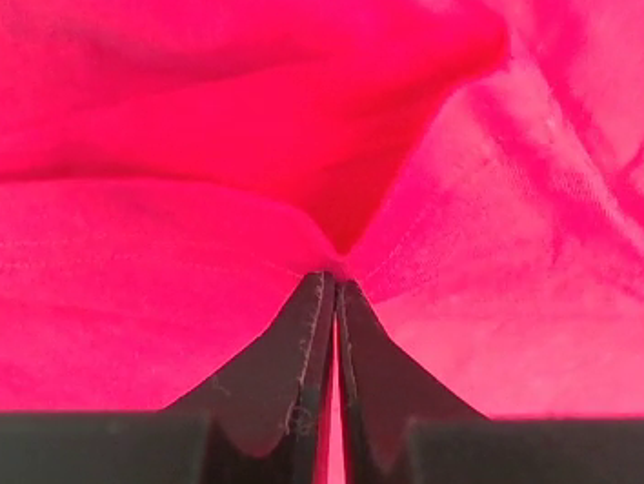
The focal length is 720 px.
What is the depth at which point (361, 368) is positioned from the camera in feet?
0.31

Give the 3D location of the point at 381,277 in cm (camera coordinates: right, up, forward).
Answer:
(1.5, -0.9, 18.2)

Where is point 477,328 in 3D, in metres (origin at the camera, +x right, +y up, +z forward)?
(0.043, -0.024, 0.199)

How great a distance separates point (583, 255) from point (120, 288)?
0.12 m

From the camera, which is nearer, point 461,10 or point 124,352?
point 461,10

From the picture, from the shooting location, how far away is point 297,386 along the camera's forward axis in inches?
3.50

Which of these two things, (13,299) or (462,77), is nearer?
(462,77)

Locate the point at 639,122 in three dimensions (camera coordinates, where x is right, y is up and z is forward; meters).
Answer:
(0.077, 0.029, 0.169)

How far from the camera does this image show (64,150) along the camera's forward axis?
17.0 cm

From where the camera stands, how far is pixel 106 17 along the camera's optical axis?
5.73 inches

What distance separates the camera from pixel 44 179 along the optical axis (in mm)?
174

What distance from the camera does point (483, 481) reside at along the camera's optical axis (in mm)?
32

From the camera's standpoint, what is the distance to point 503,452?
3.3 centimetres

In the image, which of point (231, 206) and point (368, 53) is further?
point (231, 206)

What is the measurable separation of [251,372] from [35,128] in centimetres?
10.3

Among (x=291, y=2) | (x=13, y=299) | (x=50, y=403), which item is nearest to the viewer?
(x=291, y=2)

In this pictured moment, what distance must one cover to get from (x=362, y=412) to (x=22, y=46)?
118 mm

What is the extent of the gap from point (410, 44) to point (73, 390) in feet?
0.45

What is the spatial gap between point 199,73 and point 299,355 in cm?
8.4

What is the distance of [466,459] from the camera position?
33 mm

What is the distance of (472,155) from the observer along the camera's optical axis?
0.544ft

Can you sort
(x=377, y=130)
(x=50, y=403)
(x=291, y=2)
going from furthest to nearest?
1. (x=50, y=403)
2. (x=377, y=130)
3. (x=291, y=2)

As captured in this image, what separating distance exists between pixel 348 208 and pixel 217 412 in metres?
0.10
